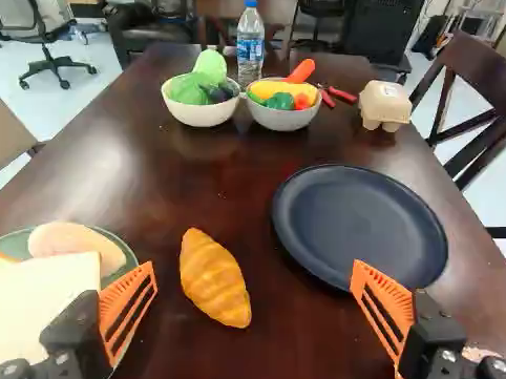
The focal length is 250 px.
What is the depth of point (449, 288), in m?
0.33
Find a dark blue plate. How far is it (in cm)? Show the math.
Pixel: (338, 215)
Edges: (275, 230), (440, 225)
Apparent size = √((440 - 275)² + (230 - 225)²) = 165 px
Real size ≈ 25.5 cm
Depth = focal length × real size / apparent size = 250 × 25.5 / 165 = 38.6 cm
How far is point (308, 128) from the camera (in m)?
0.58
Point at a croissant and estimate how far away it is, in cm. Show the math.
Pixel: (212, 278)
Edges: (182, 248), (250, 316)
Apparent size = √((250 - 182)² + (316 - 248)²) = 96 px
Real size ≈ 11.3 cm
Depth = focal length × real size / apparent size = 250 × 11.3 / 96 = 29.4 cm
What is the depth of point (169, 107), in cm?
51.1
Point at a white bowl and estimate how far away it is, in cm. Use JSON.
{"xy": [197, 116], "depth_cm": 50.6}
